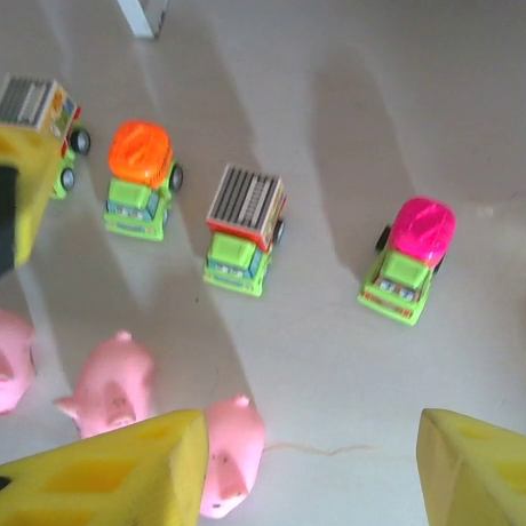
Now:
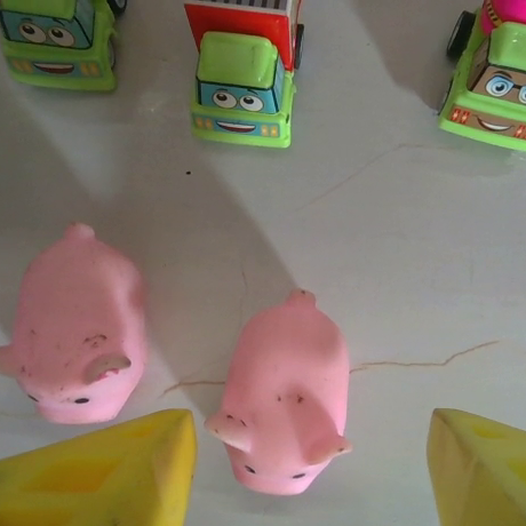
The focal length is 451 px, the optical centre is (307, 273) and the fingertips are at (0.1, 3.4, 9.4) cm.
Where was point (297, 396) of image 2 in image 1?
[224, 457]
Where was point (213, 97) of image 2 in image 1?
[215, 266]
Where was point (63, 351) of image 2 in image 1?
[100, 405]
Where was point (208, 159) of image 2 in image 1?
[210, 293]
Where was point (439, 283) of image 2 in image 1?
[339, 399]
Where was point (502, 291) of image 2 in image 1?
[379, 412]
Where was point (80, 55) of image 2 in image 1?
[145, 222]
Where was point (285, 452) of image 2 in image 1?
[210, 490]
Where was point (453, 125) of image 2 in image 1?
[364, 299]
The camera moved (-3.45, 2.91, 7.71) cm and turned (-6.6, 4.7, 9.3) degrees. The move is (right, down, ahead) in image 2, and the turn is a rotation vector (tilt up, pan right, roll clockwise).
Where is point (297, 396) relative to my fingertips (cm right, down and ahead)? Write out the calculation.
In image 1: (224, 457)
Lens distortion: small
Corrected for the turn = (224, 457) rotated by (6.6, -4.7, -9.3) degrees = (216, 415)
Parallax in x = 216 - 297 = -81 px
Pixels from centre = 216 - 307 = -91 px
Depth = (focal length * move right - pixels from centre * move ahead) / parallax = (451 * (-3.45) - (-91) * 7.71) / (-81) = (-1555.95 - (-701.61)) / (-81) = -854.34 / (-81) = 10.5 cm
Right of the camera = (x - centre x) * depth / focal length = (297 - 307) * 10.5 / 451 = -0.2 cm
Down from the camera = (y - centre y) * depth / focal length = (396 - 273) * 10.5 / 451 = 2.9 cm
From the fingertips = (right, down, depth) - fingertips = (-0.2, 2.9, 10.5) - (0.1, 3.4, 9.4) = (-0.3, -0.5, 1.1) cm
Between the fingers? maybe
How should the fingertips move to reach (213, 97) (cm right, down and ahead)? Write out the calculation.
In image 1: (215, 266)
Lens distortion: small
Corrected for the turn = (215, 266) rotated by (6.6, -4.7, -9.3) degrees = (171, 232)
Parallax in y = 232 - 97 = 135 px
Pixels from centre = 232 - 273 = -41 px
Depth = (focal length * move down - pixels from centre * move ahead) / parallax = (451 * 2.91 - (-41) * 7.71) / 135 = (1312.41 - (-316.11)) / 135 = 1628.52 / 135 = 12.1 cm
Right of the camera = (x - centre x) * depth / focal length = (213 - 307) * 12.1 / 451 = -2.5 cm
Down from the camera = (y - centre y) * depth / focal length = (97 - 273) * 12.1 / 451 = -4.7 cm
From the fingertips = (right, down, depth) - fingertips = (-2.5, -4.7, 12.1) - (0.1, 3.4, 9.4) = (-2.6, -8.1, 2.7) cm
Between the fingers? no
